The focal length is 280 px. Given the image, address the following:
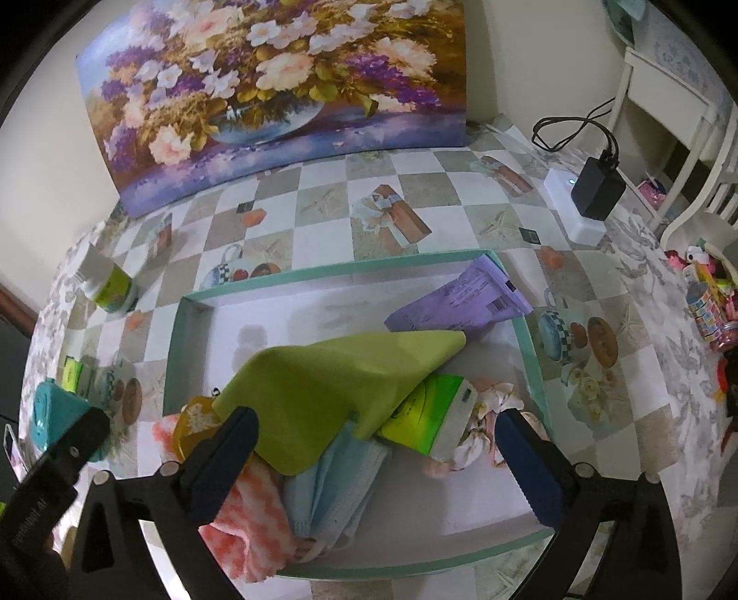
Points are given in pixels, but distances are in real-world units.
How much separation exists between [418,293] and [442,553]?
209mm

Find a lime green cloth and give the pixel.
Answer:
[341,383]

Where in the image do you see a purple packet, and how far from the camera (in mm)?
(470,300), 203 mm

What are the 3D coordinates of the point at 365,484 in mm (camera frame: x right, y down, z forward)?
(-5, 101, 158)

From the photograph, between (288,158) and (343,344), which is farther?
(288,158)

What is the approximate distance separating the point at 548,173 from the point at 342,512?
0.44m

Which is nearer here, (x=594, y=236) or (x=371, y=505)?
(x=371, y=505)

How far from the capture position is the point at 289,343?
8.98 inches

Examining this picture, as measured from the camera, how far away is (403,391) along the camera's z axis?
15.2cm

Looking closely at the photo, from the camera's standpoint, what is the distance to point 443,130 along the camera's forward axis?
0.33 metres

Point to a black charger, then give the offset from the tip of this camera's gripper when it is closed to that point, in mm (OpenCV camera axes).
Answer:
(595, 189), offset (234, -181, 77)

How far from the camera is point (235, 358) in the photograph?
22.6 cm

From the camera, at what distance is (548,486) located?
0.201ft

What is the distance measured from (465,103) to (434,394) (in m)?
0.39

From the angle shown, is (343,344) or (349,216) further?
(349,216)

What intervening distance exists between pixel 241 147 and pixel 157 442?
0.38m

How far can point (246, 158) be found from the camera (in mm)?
332

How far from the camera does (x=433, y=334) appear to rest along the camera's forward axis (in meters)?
0.17

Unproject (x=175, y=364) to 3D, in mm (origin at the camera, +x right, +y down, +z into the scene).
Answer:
(-177, 36, 207)

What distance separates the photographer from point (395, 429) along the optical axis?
15.8 centimetres

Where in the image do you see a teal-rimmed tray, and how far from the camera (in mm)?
(175, 350), 209 mm

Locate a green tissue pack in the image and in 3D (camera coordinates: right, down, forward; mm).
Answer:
[428, 410], at (30, 47, 149)

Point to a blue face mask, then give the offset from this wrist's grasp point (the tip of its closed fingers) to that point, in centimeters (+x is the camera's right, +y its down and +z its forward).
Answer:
(332, 489), offset (-2.8, 6.9, 3.0)
